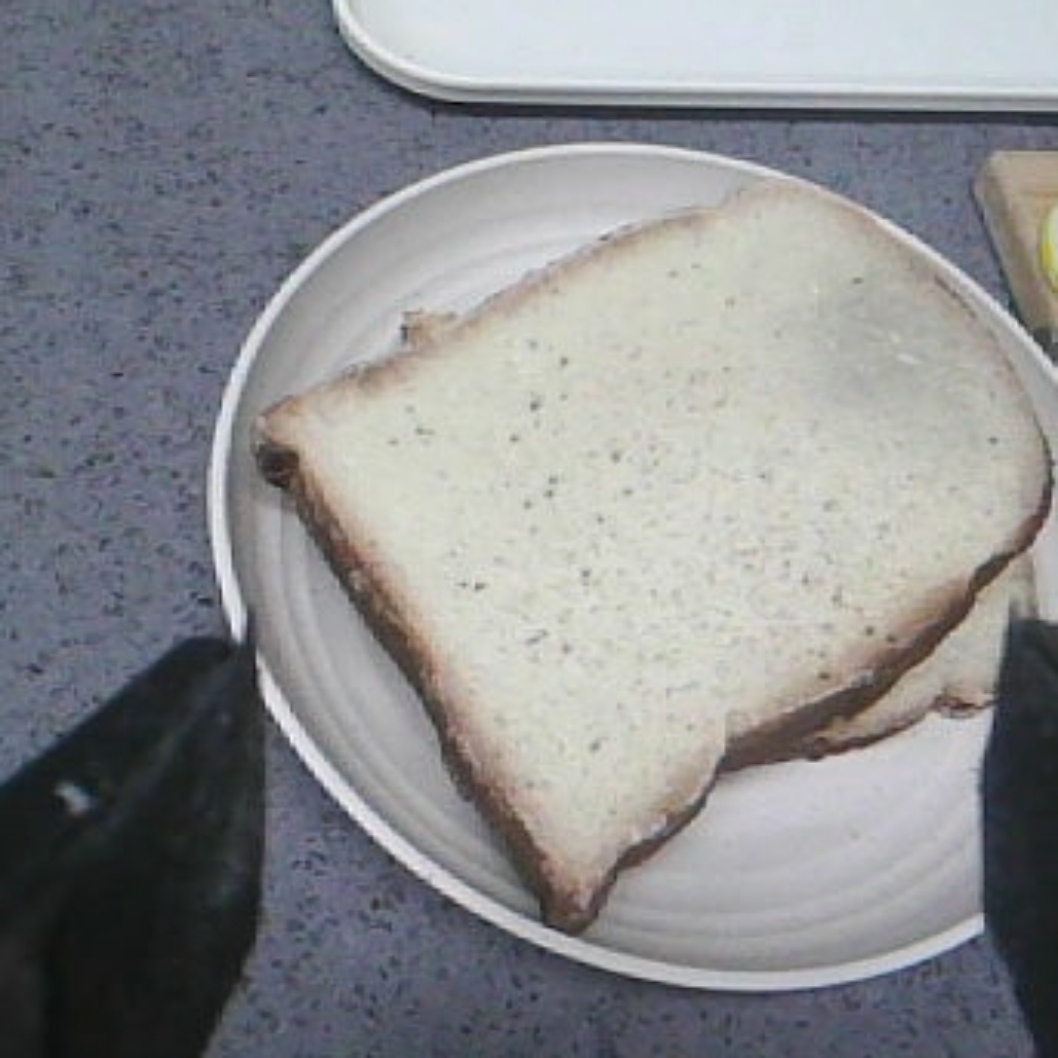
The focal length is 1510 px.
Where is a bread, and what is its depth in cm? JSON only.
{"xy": [655, 510], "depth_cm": 28.6}
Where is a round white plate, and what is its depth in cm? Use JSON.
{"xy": [834, 871], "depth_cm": 29.7}
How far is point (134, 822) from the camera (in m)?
0.086
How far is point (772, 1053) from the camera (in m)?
0.279
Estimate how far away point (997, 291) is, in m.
0.409
